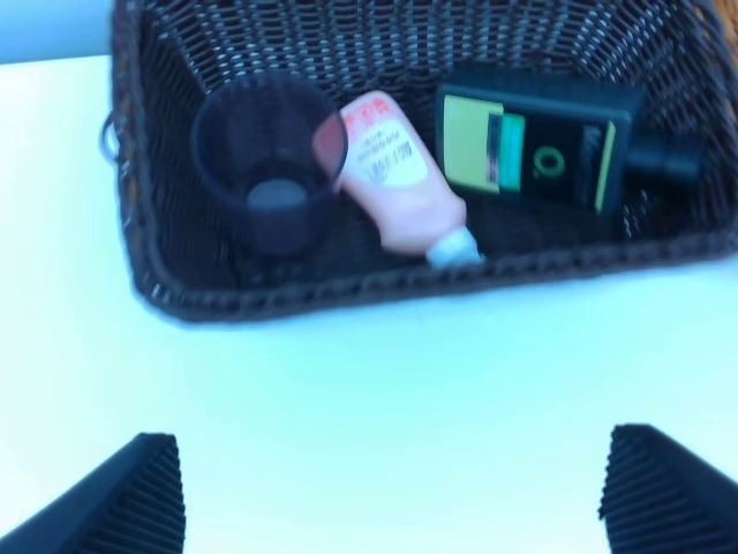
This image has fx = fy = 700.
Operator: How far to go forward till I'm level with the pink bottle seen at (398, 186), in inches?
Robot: Approximately 10.1 inches.
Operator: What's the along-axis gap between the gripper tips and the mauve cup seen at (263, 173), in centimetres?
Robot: Approximately 29.5 centimetres.
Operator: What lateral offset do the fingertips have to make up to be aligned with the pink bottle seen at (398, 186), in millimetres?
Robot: 11 millimetres to the right.
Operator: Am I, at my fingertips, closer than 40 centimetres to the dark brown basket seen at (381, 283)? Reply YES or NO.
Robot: YES.
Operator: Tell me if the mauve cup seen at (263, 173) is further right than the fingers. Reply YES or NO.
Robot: NO.
